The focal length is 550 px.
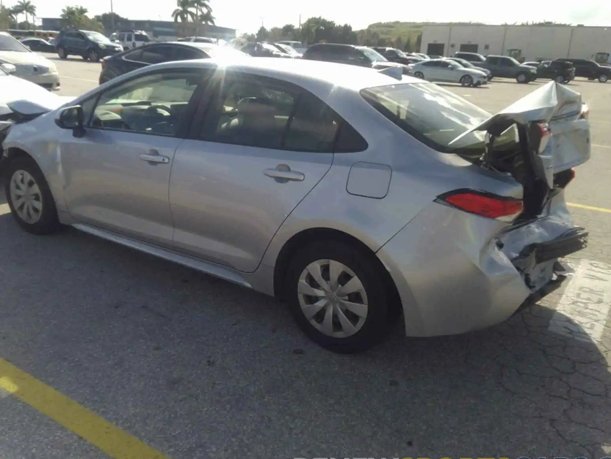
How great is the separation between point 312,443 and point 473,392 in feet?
3.22

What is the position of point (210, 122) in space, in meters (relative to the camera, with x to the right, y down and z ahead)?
(-0.63, -0.70, 3.62)

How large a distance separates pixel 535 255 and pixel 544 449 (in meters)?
1.03

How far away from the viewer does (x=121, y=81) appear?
4.18 m

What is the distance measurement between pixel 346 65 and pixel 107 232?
2195 millimetres

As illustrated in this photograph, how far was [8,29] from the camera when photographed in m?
59.4

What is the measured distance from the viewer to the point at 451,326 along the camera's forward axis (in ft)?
9.67

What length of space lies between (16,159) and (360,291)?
11.2 ft

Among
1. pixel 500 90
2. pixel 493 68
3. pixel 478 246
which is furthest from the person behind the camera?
pixel 493 68

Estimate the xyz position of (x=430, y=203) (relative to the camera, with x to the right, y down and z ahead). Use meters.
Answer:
(0.63, -0.13, 2.79)

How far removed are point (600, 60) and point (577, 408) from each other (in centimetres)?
6683

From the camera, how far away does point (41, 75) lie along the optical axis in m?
12.0

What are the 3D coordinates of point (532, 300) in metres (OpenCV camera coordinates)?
(1.26, 0.39, 3.10)

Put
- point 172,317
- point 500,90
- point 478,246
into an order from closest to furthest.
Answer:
point 478,246 < point 172,317 < point 500,90

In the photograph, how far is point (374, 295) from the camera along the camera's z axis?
9.83 feet

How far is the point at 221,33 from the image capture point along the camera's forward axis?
74917 millimetres

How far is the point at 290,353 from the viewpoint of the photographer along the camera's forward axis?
3.30 metres

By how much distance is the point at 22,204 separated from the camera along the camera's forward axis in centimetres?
481

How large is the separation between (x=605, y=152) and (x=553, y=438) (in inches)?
361

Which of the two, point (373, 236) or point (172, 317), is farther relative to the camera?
point (172, 317)

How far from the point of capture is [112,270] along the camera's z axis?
429 cm

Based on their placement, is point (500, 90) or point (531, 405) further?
point (500, 90)

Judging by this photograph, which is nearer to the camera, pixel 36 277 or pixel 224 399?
pixel 224 399
